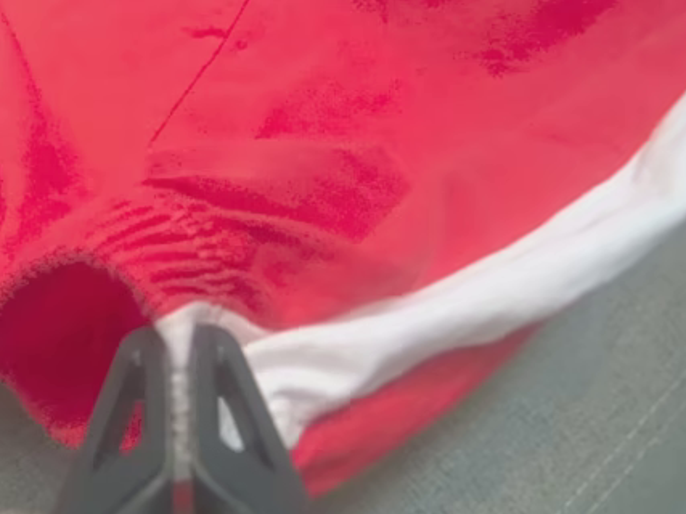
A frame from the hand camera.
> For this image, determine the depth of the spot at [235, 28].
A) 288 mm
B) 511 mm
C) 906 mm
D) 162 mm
A)
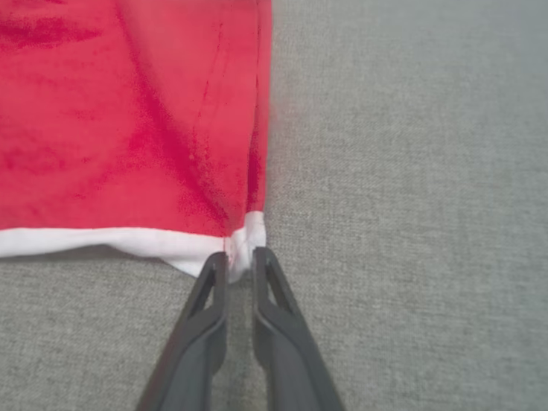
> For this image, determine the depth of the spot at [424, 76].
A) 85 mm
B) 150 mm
B)
